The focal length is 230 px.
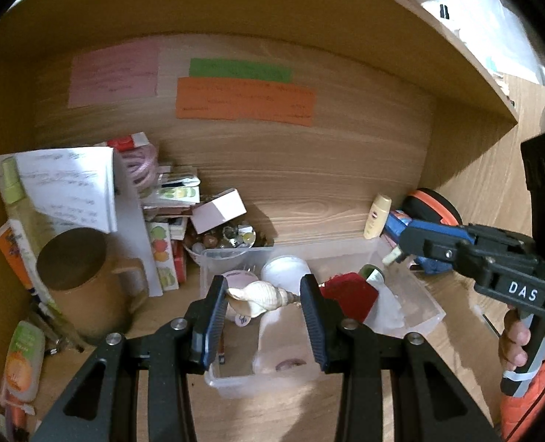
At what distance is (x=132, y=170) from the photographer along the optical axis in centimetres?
21.1

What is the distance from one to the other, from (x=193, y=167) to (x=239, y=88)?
13.3cm

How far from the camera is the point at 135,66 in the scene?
0.213 metres

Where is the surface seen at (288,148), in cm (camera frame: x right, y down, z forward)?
(2.7, -11.5, 34.8)

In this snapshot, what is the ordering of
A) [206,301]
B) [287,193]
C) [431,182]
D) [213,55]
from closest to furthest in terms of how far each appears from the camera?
[206,301] < [213,55] < [287,193] < [431,182]

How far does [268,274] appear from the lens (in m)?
0.266

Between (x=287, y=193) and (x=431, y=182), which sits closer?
(x=287, y=193)

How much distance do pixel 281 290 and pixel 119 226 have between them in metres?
0.189

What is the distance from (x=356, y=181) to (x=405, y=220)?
13.4cm

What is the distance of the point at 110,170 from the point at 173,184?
125mm

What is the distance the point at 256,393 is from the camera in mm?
171

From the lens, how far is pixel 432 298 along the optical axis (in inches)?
8.32

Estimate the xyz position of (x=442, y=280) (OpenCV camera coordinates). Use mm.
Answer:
(347, 119, 354)

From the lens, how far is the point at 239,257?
10.59 inches

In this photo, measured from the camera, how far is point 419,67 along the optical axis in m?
0.216

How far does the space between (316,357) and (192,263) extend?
29.6 cm

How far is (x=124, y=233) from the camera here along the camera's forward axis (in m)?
0.207

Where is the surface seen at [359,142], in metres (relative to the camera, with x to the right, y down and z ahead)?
(0.161, -0.143, 0.376)

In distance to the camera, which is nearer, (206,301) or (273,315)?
(206,301)

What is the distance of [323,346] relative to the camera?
0.230 ft

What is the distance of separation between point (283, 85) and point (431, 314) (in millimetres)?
366

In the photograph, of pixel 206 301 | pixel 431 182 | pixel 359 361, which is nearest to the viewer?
pixel 359 361

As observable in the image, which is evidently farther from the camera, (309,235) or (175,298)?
(309,235)
